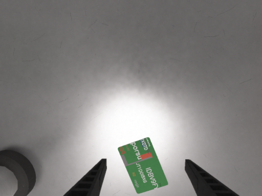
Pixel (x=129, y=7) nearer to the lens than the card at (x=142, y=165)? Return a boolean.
True
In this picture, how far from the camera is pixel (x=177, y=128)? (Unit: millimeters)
~230 millimeters
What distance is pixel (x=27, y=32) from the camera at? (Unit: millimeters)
~226 millimeters
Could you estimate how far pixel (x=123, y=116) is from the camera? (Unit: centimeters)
~23.4 centimeters
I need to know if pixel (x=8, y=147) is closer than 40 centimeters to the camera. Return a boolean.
True
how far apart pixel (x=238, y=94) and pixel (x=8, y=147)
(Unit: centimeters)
~37.0 centimeters
